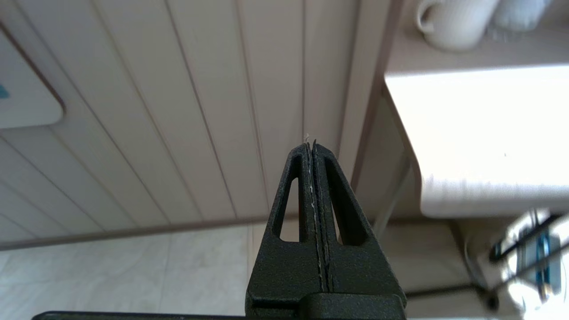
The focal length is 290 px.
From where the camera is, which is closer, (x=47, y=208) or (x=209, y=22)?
(x=209, y=22)

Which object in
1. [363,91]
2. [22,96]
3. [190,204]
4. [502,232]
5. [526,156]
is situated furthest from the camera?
[190,204]

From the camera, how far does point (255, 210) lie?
3.690 feet

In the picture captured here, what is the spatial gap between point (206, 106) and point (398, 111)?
474mm

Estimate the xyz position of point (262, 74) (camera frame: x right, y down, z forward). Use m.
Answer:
(-0.048, -0.203, 0.641)

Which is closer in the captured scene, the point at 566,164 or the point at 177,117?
the point at 566,164

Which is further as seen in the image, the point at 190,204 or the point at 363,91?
the point at 190,204

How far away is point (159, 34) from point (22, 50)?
27.8cm

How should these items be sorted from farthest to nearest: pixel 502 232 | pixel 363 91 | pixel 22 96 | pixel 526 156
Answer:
pixel 502 232, pixel 22 96, pixel 363 91, pixel 526 156

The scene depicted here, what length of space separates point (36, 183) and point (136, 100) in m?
0.526

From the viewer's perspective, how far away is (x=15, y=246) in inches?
45.90

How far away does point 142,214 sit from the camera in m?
1.095

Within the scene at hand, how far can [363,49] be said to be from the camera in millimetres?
506

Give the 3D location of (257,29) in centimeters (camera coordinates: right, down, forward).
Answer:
(-5.2, -26.7, 55.8)

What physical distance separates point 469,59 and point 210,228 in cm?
99.2

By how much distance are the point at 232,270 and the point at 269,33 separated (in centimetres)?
79.8

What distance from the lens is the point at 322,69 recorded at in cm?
64.0

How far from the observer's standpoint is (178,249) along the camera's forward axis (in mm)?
1091

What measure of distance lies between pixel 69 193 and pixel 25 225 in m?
0.336

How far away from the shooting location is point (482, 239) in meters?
0.970

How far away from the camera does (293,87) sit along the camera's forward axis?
67.4cm

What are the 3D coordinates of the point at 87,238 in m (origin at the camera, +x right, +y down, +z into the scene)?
(-0.790, 0.290, 1.150)

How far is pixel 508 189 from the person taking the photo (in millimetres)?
335
